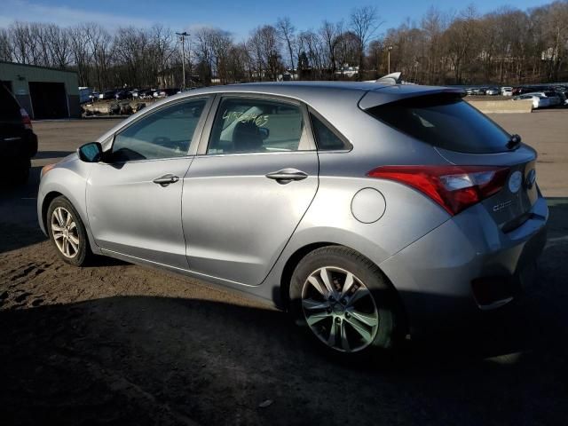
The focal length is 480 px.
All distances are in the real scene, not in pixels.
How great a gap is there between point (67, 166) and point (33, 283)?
1.07m

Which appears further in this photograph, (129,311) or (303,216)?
(129,311)

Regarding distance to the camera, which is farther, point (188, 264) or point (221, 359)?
point (188, 264)

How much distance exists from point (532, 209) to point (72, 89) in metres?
52.9

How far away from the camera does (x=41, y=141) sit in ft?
65.6

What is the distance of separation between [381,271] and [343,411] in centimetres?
75

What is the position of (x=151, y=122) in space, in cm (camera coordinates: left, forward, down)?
(107, 386, -73)

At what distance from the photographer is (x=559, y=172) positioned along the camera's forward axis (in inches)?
375

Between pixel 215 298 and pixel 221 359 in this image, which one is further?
pixel 215 298

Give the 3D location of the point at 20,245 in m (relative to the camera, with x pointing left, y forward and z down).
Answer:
(2.89, 5.27, 0.36)

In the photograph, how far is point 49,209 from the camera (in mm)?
4551

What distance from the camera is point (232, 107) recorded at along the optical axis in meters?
3.38

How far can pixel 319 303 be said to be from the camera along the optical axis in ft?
9.40

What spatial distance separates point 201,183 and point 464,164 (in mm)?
1689

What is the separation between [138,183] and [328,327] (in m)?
1.84

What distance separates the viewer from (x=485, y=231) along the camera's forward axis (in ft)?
8.07

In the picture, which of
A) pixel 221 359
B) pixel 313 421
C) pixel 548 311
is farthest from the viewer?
pixel 548 311

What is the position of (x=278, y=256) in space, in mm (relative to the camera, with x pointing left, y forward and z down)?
(35, 2943, 270)

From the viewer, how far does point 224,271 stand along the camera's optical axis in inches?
129

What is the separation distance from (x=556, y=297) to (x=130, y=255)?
3.37 meters

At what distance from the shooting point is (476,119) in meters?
3.11

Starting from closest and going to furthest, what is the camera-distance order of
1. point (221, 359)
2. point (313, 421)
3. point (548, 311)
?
point (313, 421), point (221, 359), point (548, 311)

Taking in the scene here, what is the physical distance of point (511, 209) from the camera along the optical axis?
2662mm
